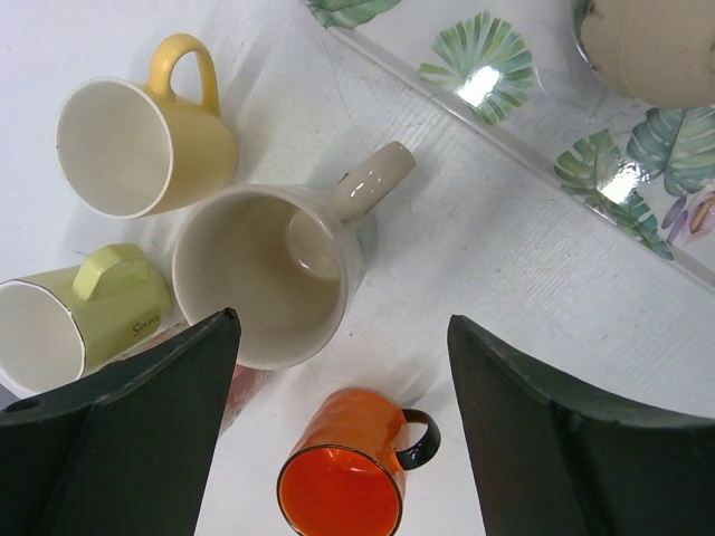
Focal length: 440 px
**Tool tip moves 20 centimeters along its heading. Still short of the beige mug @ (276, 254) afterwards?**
No

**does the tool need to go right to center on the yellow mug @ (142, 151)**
No

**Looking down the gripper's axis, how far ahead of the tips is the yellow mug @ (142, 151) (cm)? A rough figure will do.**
18 centimeters

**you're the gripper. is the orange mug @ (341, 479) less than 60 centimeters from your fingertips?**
Yes

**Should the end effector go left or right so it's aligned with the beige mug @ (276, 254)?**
Left

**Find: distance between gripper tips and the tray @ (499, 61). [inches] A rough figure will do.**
9 inches

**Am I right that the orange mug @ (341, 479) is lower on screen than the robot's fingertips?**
Yes

